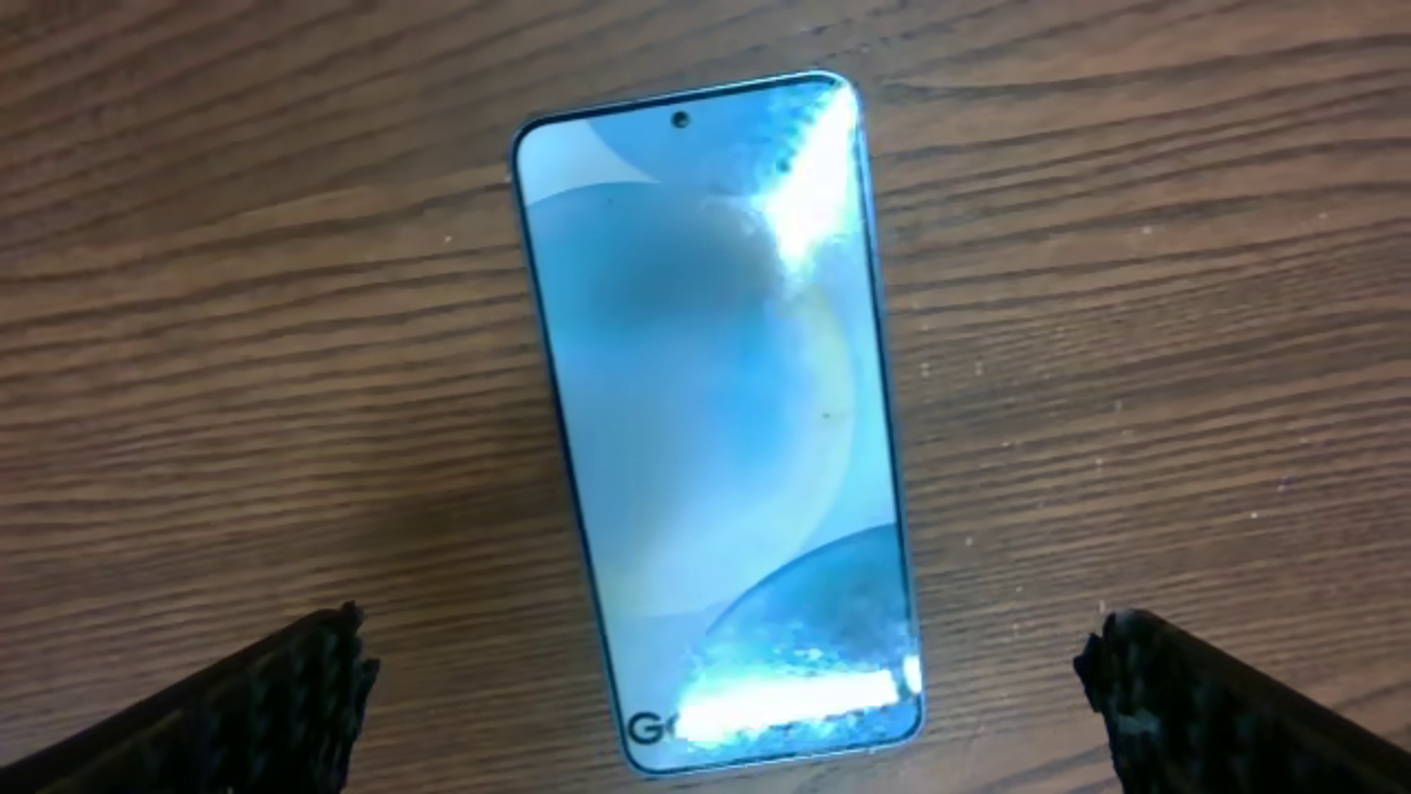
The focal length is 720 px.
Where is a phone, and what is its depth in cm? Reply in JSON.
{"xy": [711, 420], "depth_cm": 16.4}
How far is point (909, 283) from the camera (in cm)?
16.5
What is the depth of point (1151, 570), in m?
0.177
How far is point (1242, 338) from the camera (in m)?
0.168
